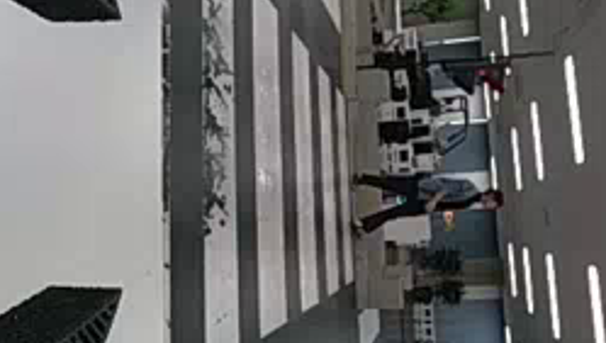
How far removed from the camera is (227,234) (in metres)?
2.756

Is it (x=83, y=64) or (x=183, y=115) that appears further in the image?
(x=183, y=115)

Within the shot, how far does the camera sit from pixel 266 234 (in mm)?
3371

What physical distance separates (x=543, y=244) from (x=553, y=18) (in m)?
3.635

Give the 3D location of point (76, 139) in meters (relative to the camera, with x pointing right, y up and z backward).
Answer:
(-0.213, 0.030, -0.496)

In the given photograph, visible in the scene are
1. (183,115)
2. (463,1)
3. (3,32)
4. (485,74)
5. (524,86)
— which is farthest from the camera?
(463,1)

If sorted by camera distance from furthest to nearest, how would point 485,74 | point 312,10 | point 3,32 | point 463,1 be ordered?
point 463,1
point 485,74
point 312,10
point 3,32

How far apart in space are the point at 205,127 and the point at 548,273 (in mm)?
7323

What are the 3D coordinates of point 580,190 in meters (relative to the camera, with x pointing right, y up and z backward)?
(3.236, -0.225, -6.131)

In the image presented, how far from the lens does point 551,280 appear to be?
312.31 inches

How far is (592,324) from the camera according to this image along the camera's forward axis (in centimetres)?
602.3

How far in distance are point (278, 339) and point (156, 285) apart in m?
3.009

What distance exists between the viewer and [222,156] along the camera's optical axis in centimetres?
274.0

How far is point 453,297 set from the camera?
14.455 metres

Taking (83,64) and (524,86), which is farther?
(524,86)

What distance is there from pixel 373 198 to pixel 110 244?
7269 millimetres

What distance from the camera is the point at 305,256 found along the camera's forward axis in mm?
4238

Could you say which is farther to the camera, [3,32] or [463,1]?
[463,1]

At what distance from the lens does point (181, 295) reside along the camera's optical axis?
2236 millimetres

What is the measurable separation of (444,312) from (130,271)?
589.78 inches

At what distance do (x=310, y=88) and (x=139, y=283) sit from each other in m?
4.319

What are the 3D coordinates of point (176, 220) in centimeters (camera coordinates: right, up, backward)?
(-53.3, -20.3, -223.8)

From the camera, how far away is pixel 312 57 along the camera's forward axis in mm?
4961
